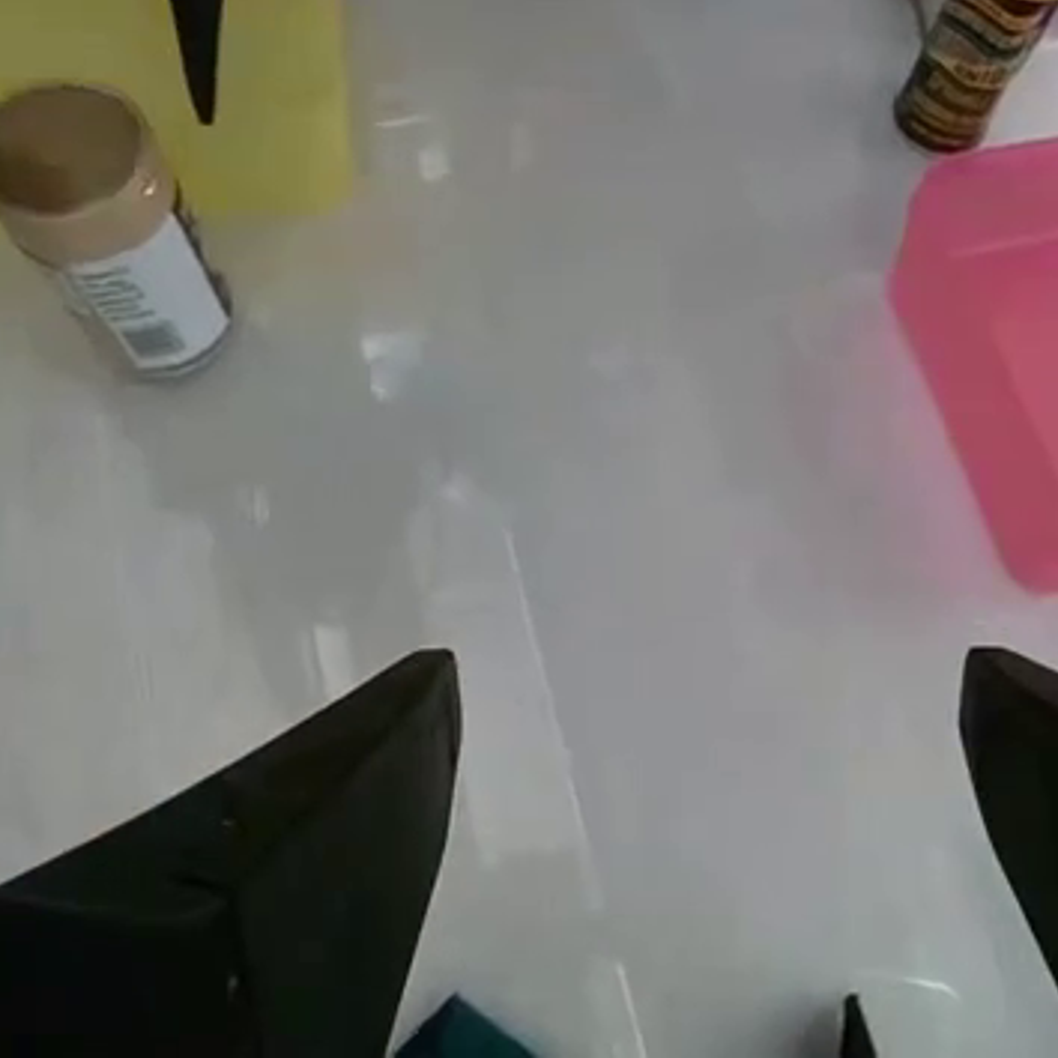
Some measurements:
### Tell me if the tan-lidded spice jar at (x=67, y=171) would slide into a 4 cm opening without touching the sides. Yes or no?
no

